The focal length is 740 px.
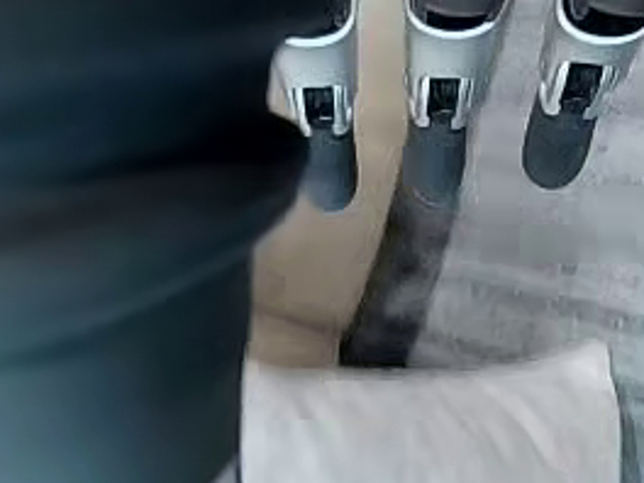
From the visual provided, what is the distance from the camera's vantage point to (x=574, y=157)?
17.2 cm

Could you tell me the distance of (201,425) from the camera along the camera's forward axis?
0.062 metres

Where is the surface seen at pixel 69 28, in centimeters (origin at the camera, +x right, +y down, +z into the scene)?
(-1.6, -1.3, 4.8)

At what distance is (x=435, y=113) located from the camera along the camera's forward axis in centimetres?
16.5

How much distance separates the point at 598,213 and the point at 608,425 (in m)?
0.168

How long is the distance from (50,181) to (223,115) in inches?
0.53

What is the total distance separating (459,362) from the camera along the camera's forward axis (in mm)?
613

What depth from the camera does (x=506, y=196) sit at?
616mm

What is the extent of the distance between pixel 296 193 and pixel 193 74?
18 millimetres

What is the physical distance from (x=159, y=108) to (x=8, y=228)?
0.013m

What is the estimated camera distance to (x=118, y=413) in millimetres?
57

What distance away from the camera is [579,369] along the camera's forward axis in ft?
1.762

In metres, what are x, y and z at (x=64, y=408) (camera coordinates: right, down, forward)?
(-0.019, 0.012, 0.056)

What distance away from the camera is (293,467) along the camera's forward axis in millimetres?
414

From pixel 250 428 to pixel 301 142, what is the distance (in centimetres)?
37.0

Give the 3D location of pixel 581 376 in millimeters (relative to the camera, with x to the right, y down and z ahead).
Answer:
(193, 101, 533)

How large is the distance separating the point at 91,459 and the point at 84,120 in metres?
0.025

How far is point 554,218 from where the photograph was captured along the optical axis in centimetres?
59.2
